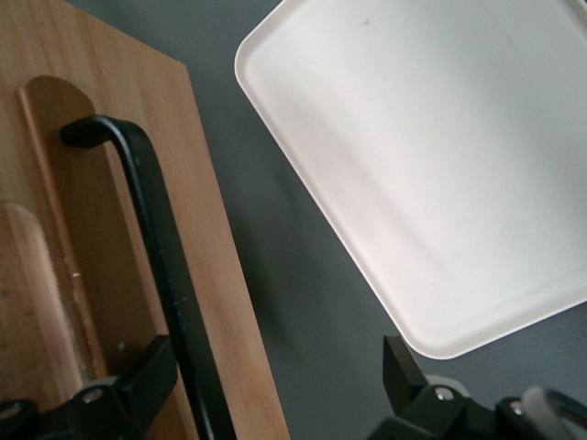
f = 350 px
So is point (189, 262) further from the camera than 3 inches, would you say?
Yes
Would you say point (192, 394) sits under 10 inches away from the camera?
Yes
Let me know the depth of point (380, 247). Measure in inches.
Around 14.0 inches
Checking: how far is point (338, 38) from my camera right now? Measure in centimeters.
Around 34.6 centimeters
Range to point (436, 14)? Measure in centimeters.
Around 31.6 centimeters
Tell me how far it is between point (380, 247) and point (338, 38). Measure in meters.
Around 0.211 meters
